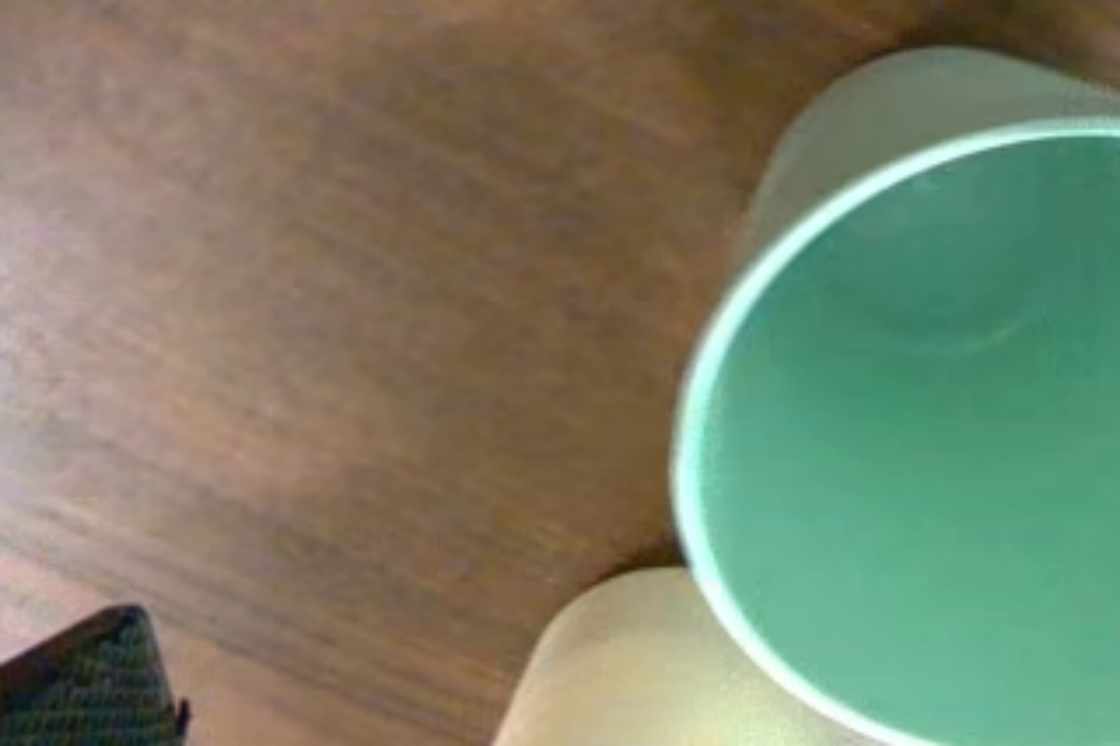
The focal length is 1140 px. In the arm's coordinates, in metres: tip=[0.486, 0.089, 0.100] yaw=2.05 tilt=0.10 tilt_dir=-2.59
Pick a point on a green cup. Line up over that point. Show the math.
Green cup: at (1065, 418)
Where the gripper would land: (718, 499)
Offset right in the image ≈ 0.052 m
Offset up in the image ≈ -0.018 m (as if seen from straight overhead; perspective puts the point's pixel above the landing spot)
Image right, in the arm's axes = (cos(yaw), sin(yaw)) = (cos(2.05), sin(2.05)) = (-0.461, 0.887)
Image up, in the arm's axes = (-sin(yaw), cos(yaw)) = (-0.887, -0.461)
Move = offset right × image right + offset up × image up = 0.052 × (-0.461, 0.887) + (-0.018) × (-0.887, -0.461) = (-0.008, 0.054) m
Goal = tip + move = (0.486, 0.089) + (-0.008, 0.054) = (0.478, 0.143) m
Length of the move = √((-0.008)² + 0.054²) = 0.055 m
Lined up already (within 0.02 m)? 0.055 ≥ 0.02, so no
